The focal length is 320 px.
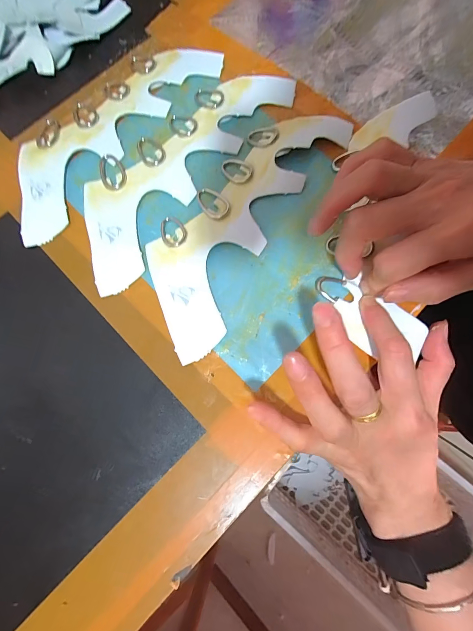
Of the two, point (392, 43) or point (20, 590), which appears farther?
point (392, 43)

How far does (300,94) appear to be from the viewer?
10.84 inches

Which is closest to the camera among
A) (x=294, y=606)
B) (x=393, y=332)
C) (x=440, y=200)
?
(x=440, y=200)

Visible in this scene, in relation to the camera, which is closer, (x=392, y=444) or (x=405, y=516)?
(x=392, y=444)

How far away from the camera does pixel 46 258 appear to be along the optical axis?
0.26 meters

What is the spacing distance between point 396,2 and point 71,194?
343 mm

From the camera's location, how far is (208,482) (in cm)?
20.6

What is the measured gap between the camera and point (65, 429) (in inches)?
8.67

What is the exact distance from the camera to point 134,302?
0.24 metres

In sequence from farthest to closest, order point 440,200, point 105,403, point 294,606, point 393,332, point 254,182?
point 294,606
point 254,182
point 105,403
point 393,332
point 440,200

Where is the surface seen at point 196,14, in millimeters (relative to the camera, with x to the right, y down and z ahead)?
(-39, -292, 306)

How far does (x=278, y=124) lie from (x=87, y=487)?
0.31 metres

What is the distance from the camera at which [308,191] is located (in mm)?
258

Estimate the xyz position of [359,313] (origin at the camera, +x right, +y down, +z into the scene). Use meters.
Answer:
(0.088, -0.001, 0.226)

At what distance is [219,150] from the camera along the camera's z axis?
26.8 centimetres

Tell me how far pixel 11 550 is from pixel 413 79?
46.6 cm

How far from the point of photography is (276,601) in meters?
0.82

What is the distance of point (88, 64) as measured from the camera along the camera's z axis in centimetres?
30.2

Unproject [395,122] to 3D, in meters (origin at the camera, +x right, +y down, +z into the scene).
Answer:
(0.127, -0.154, 0.252)

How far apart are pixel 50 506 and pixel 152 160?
0.27 m

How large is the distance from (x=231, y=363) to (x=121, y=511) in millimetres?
120

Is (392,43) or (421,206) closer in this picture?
(421,206)

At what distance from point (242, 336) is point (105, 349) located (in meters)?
0.10
